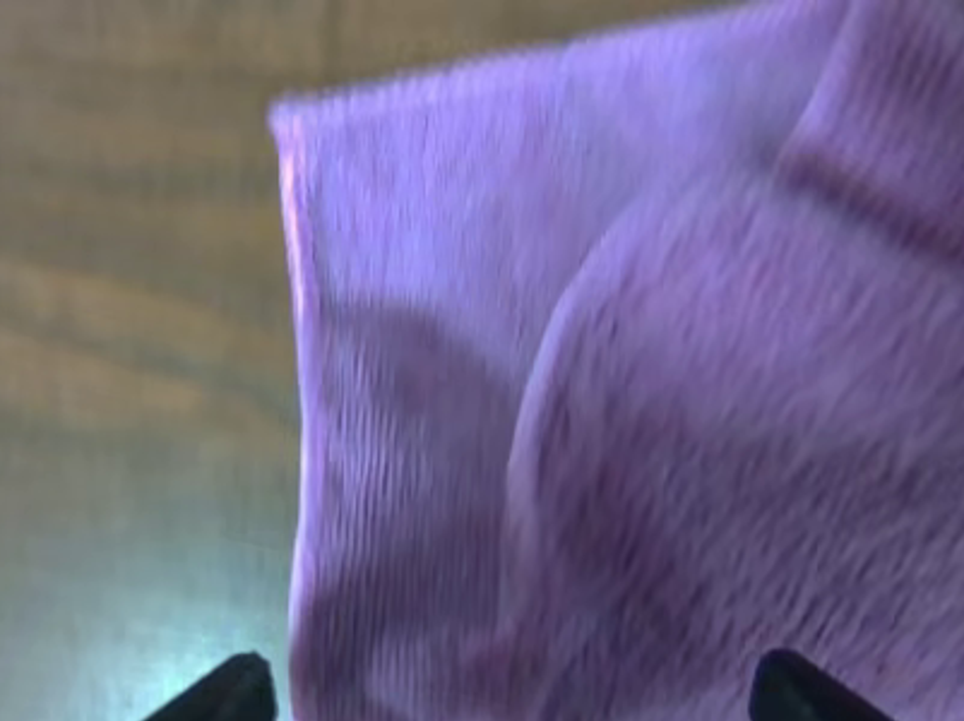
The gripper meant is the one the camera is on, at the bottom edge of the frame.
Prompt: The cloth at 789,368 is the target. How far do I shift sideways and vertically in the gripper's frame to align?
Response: Move the gripper 5.2 cm right and 2.2 cm up.

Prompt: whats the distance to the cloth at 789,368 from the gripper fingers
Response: I estimate 8.3 cm.

